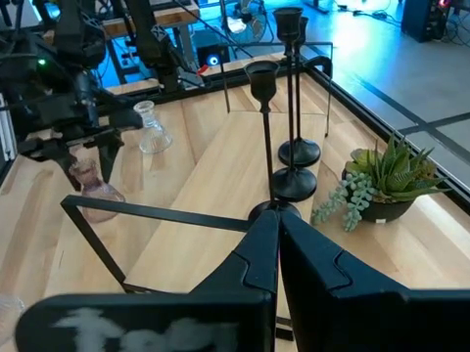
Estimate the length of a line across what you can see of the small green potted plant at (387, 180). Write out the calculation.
Physical size ≈ 14.9 cm
Opposite edges: (324, 202), (434, 164)
Apparent size = √((434 - 324)² + (202 - 164)²) = 116 px
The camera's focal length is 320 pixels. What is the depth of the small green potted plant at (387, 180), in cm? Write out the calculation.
Distance = focal length × physical size / apparent size = 320 × 14.9 / 116 = 41.1 cm
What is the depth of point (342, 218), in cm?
46.3
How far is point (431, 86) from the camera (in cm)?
248.5
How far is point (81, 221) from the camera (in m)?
0.290
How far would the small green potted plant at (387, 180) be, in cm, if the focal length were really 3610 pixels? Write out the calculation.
Distance = focal length × physical size / apparent size = 3610 × 14.9 / 116 = 463.7 cm
